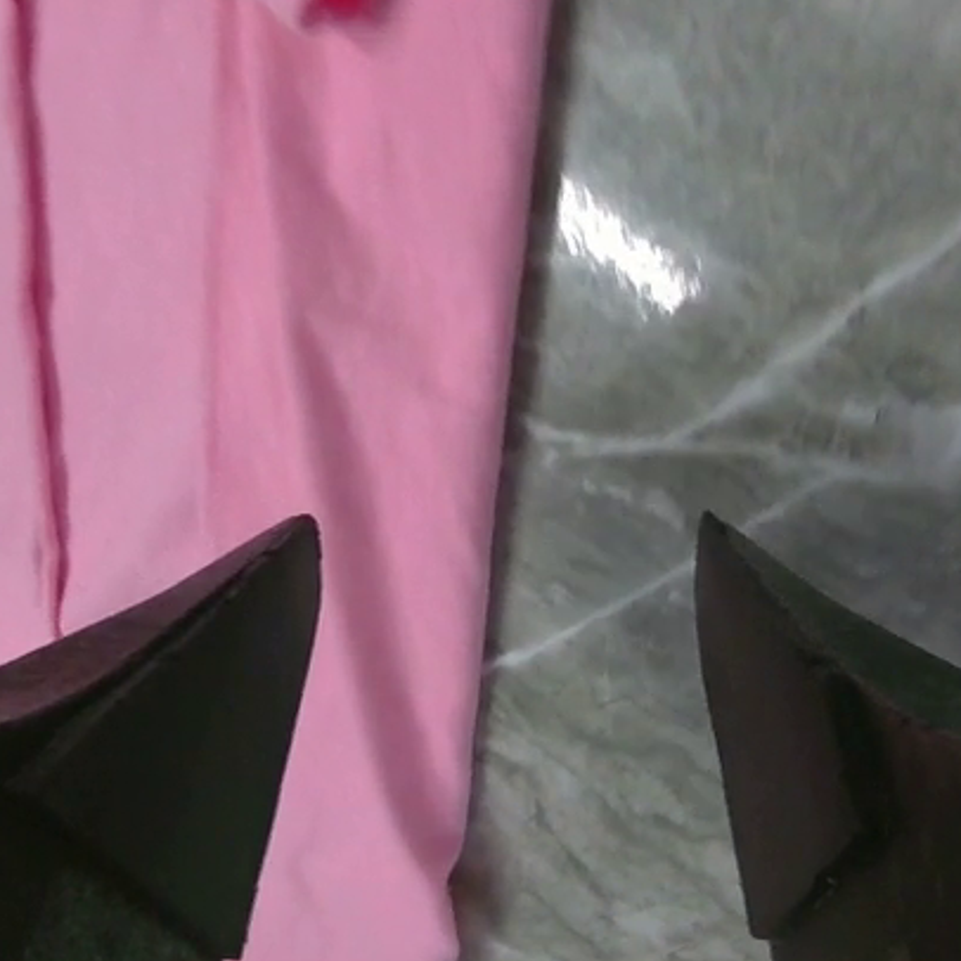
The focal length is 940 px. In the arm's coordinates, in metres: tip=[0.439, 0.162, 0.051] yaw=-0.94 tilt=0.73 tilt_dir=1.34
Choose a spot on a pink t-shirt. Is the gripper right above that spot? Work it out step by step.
Pink t-shirt: at (164, 138)
Going straight down, the gripper lands at: (604, 465)
Offset right in the image ≈ -0.105 m
Offset up in the image ≈ 0.058 m
Image right, in the arm's axes = (cos(yaw), sin(yaw)) = (cos(-0.94), sin(-0.94)) = (0.590, -0.808)
Image up, in the arm's axes = (-sin(yaw), cos(yaw)) = (0.808, 0.590)
Move = offset right × image right + offset up × image up = -0.105 × (0.590, -0.808) + 0.058 × (0.808, 0.590) = (-0.015, 0.119) m
Target = tip + move = (0.439, 0.162) + (-0.015, 0.119) = (0.424, 0.281) m
Distance to move = √((-0.015)² + 0.119²) = 0.120 m
Lined up (within 0.02 m)? 0.120 ≥ 0.02, so no
